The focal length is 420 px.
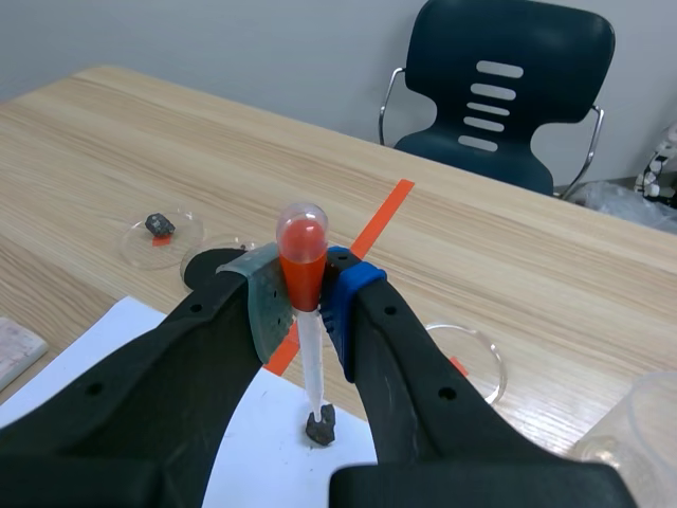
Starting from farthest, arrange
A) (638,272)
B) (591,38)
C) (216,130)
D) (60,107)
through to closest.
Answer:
(591,38) > (60,107) > (216,130) > (638,272)

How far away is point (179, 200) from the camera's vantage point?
0.52 metres

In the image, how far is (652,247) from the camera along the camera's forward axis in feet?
1.56

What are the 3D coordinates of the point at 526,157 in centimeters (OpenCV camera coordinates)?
(47.1, -24.7, 107.0)

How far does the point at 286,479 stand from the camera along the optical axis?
30.3 cm

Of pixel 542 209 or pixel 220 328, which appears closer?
pixel 220 328

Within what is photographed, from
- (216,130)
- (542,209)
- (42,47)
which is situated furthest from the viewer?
(42,47)

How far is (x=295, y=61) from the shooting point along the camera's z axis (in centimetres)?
109.7

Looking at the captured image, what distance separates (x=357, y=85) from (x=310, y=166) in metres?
0.69

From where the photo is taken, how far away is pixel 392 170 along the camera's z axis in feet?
1.86

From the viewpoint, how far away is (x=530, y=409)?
34.5cm

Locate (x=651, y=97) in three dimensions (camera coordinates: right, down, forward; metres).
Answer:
(0.981, -0.494, 1.308)

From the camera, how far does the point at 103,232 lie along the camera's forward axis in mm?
480

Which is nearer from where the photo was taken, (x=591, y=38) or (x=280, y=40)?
(x=591, y=38)

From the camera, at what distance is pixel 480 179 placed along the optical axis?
0.56 metres

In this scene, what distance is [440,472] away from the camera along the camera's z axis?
0.04 metres

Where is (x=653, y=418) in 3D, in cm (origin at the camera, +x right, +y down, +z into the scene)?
(20.1, 10.8, 26.6)

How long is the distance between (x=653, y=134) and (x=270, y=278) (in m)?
1.76

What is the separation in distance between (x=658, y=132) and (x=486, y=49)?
35.30 inches

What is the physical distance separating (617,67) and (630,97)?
0.480 ft

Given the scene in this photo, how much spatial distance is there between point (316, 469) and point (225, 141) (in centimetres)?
47.1

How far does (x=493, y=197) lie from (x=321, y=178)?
0.23 m

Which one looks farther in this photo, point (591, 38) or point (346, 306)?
point (591, 38)
